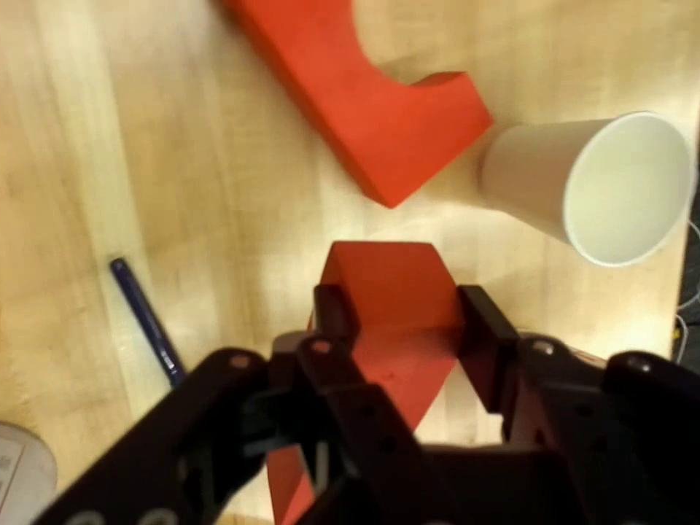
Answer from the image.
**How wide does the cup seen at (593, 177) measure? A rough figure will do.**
around 7 cm

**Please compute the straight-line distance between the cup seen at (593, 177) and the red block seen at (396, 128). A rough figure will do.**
around 11 cm

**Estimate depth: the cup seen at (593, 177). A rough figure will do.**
around 29 cm

